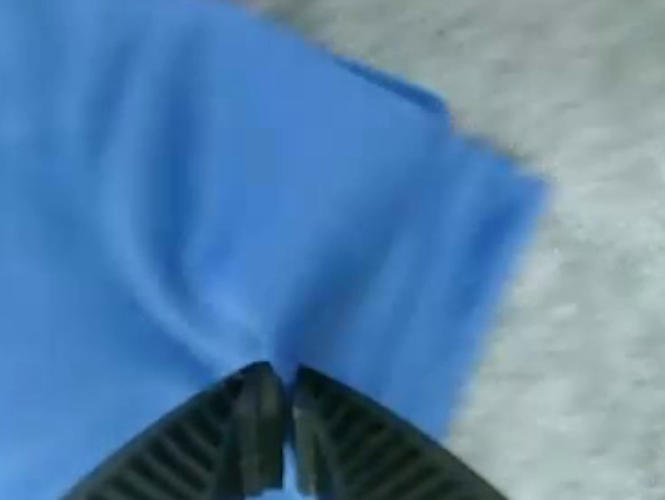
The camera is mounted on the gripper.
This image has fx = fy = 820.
How far apart are pixel 449,83 and pixel 328,185 in real space, point to point?
(A) 3 cm
(B) 6 cm
-> (A) 3 cm
I want to know how far pixel 179,0 is from the camera.
(A) 26 cm
(B) 14 cm
-> (B) 14 cm
Measure how far pixel 361,134 and pixel 252,402 are from each other.
(A) 5 cm
(B) 8 cm
-> (A) 5 cm
What's the as-the-crow-flies distance from pixel 179,0 to pixel 46,457?
(A) 40 cm
(B) 19 cm
(C) 4 cm
(D) 9 cm
-> (D) 9 cm
Report the depth value at pixel 252,402.
(A) 26 cm
(B) 12 cm
(C) 56 cm
(D) 6 cm
-> (B) 12 cm
